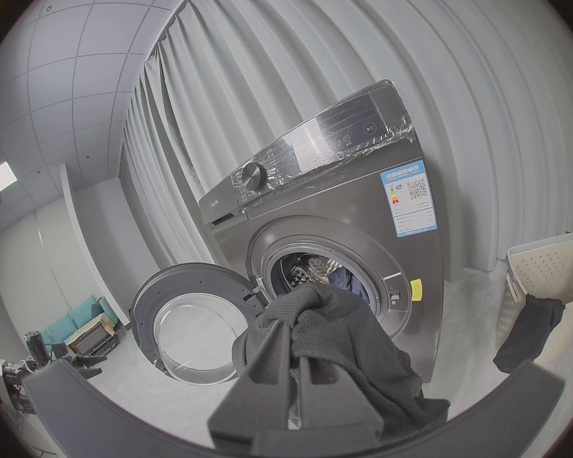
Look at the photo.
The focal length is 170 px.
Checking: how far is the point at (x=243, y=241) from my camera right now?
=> 47.1 centimeters from the camera.
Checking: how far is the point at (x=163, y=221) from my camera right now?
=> 178.2 centimeters from the camera.
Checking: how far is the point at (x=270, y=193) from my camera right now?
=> 34.3 centimeters from the camera.
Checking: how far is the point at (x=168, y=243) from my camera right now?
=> 197.4 centimeters from the camera.
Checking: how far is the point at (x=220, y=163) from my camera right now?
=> 110.8 centimeters from the camera.
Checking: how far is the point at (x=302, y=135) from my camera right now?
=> 26.7 centimeters from the camera.
